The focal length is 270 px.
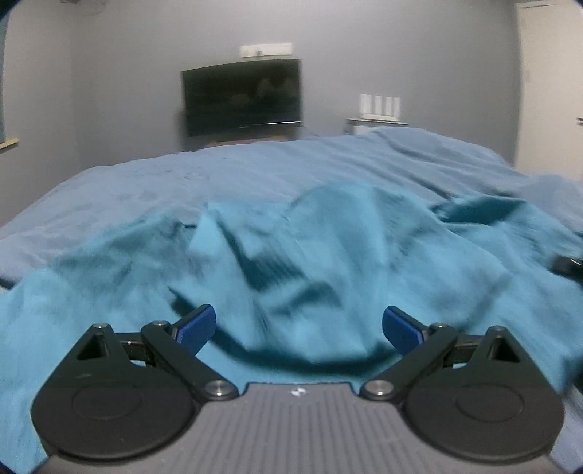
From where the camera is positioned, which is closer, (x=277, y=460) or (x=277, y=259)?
(x=277, y=460)

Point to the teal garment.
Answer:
(302, 255)

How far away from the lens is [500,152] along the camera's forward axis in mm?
1897

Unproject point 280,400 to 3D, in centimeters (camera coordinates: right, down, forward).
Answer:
(-0.4, 3.8, 5.7)

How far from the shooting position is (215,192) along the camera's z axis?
0.574 metres

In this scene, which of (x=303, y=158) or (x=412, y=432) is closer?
(x=412, y=432)

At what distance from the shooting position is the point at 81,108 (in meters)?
1.617

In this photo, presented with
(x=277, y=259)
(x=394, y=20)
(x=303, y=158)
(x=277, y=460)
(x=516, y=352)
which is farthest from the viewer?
(x=394, y=20)

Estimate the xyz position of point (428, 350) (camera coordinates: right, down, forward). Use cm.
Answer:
(4.3, 3.6, 7.7)

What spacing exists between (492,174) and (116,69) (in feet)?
8.400

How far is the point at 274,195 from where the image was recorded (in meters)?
0.534

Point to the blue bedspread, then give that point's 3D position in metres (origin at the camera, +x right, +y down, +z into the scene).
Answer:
(182,182), at (-0.300, -0.154, 0.660)

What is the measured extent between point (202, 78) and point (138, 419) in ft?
6.644

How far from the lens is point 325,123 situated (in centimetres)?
186.9

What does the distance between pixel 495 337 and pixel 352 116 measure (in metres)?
2.043

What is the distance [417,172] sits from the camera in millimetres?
649

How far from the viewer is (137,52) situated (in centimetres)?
150.4

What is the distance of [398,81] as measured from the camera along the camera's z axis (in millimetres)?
1697

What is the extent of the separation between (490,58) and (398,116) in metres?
1.182
